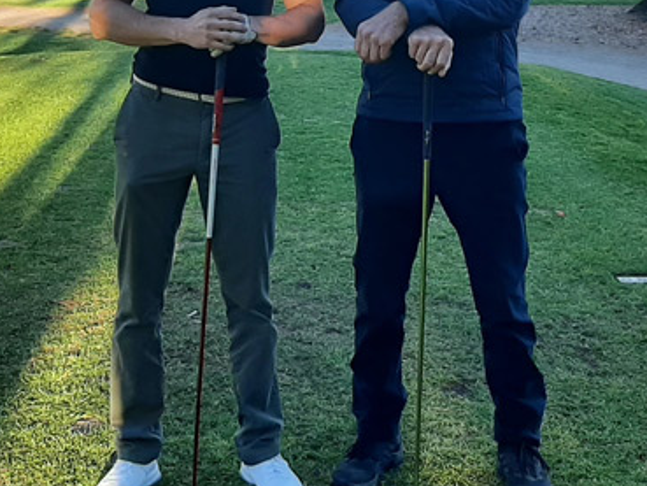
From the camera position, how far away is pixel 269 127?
133 inches

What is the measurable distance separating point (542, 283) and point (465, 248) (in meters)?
2.22

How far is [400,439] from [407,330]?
1252 millimetres

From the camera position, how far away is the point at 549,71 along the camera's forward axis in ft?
44.5

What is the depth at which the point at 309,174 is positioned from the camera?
25.9 feet

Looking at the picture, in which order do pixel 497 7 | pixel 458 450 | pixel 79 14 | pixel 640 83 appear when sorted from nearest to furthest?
pixel 497 7, pixel 458 450, pixel 640 83, pixel 79 14

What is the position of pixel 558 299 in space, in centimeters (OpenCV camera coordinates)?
(105, 25, 542)

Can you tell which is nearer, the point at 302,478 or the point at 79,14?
the point at 302,478

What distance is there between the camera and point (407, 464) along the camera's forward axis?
377cm

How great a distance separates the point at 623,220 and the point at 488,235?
3726 mm

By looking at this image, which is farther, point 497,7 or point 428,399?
point 428,399

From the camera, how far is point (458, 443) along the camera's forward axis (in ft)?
12.8

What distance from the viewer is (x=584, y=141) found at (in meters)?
9.31

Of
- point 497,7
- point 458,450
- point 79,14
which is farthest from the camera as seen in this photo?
point 79,14

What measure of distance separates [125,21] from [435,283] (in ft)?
9.15

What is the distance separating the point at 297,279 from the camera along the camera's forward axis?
223 inches

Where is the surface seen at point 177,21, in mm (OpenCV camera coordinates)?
(-383, -581, 3125)

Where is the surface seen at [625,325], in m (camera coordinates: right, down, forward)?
(1.25, 0.34, 5.06)

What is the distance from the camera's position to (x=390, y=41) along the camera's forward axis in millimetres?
3147

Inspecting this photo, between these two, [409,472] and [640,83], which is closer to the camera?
[409,472]

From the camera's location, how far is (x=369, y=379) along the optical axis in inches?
142

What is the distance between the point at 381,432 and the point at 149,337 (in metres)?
0.76

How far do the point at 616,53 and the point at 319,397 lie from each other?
43.4 feet
